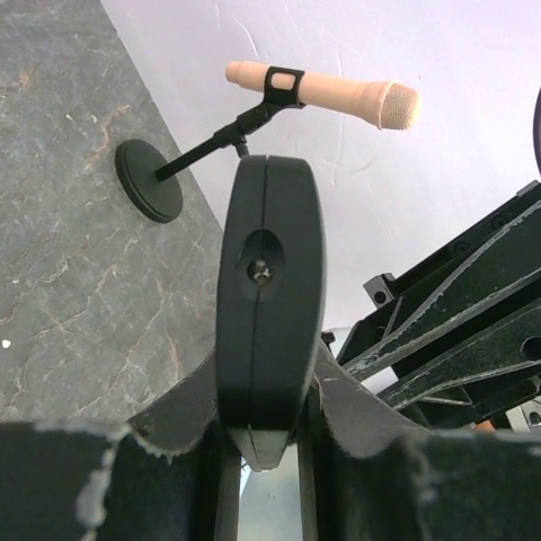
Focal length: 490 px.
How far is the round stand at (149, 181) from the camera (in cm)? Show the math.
Real size ≈ 11.3 cm
Opposite edges: (126, 140), (171, 220)
Size in pixels = √((171 - 126)² + (220 - 140)²) = 92 px
Distance from the camera = focal length · real size / size in pixels = 490 · 11.3 / 92 = 60.2 cm
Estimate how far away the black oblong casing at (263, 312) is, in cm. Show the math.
Real size ≈ 1.5 cm
Opposite edges: (218, 308), (321, 319)
Size in pixels = √((321 - 218)² + (319 - 308)²) = 104 px
Distance from the camera = focal length · real size / size in pixels = 490 · 1.5 / 104 = 7.1 cm
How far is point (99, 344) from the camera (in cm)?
44.8
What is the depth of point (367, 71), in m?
0.74
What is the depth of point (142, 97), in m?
0.72
